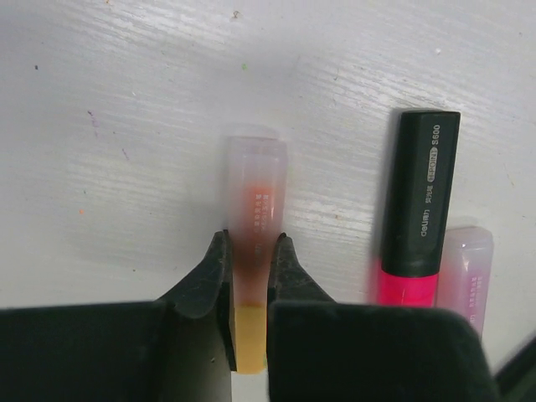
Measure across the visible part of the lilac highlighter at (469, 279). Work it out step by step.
True size: about 2.3 cm
Edge pixels: (439, 275), (488, 282)
Size in the image = sqrt((488 - 439)^2 + (282 - 275)^2) = 49 px
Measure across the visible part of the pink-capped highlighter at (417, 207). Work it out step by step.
True size: about 2.5 cm
Edge pixels: (388, 203), (447, 212)
Size in the image = sqrt((447 - 388)^2 + (212 - 203)^2) = 60 px
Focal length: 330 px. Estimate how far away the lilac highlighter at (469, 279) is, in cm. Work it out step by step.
Distance from the camera = focal length * true size / size in the image = 330 * 2.3 / 49 = 15.5 cm
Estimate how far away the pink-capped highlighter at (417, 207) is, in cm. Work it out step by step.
Distance from the camera = focal length * true size / size in the image = 330 * 2.5 / 60 = 13.8 cm
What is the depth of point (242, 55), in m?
0.126
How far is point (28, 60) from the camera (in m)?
0.120
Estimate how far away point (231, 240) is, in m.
0.142
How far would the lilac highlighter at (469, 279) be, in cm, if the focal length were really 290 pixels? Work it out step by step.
Distance from the camera = focal length * true size / size in the image = 290 * 2.3 / 49 = 13.6 cm
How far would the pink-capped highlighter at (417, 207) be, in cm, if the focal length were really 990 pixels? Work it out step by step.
Distance from the camera = focal length * true size / size in the image = 990 * 2.5 / 60 = 41.2 cm
